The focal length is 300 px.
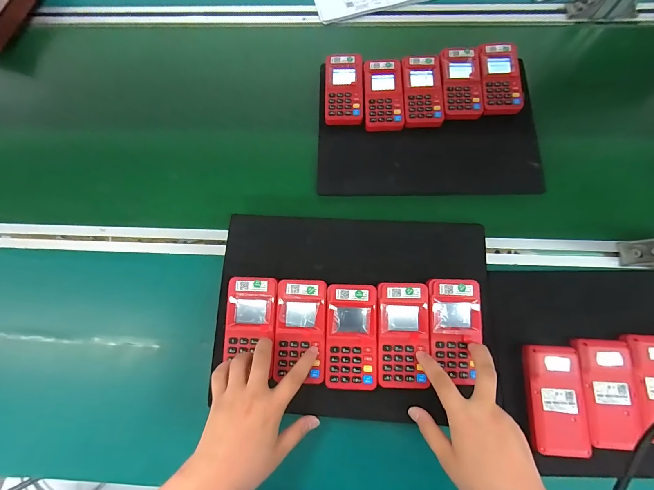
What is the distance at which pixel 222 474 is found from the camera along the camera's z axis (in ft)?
0.882

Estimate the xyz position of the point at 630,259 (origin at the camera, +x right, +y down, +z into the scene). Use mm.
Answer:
(426, 20, 420)

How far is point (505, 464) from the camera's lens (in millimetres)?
261

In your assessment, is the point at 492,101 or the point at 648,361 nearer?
the point at 648,361

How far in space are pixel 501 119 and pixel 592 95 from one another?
26.3 cm

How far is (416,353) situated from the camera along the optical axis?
354mm

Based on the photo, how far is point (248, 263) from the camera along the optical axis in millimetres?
408

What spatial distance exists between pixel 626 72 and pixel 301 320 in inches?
27.59

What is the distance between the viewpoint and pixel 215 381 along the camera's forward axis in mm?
311

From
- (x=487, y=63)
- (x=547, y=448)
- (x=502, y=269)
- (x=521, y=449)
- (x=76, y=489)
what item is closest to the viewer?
(x=521, y=449)

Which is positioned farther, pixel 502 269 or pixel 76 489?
pixel 76 489

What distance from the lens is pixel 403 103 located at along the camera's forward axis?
474mm

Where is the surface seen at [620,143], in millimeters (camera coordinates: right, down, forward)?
(539, -187, 550)

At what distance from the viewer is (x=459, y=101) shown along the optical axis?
472 mm

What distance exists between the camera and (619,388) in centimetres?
36.1

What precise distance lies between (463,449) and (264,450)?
0.189 metres

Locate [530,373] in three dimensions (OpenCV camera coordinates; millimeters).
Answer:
(254, 160, 374)

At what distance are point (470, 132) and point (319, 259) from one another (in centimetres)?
32.1

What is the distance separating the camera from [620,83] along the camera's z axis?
53.8cm

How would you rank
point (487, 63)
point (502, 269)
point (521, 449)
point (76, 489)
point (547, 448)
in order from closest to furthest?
point (521, 449), point (547, 448), point (502, 269), point (487, 63), point (76, 489)

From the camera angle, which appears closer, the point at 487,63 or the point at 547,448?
the point at 547,448

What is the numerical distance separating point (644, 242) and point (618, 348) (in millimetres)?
165

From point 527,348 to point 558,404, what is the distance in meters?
0.068
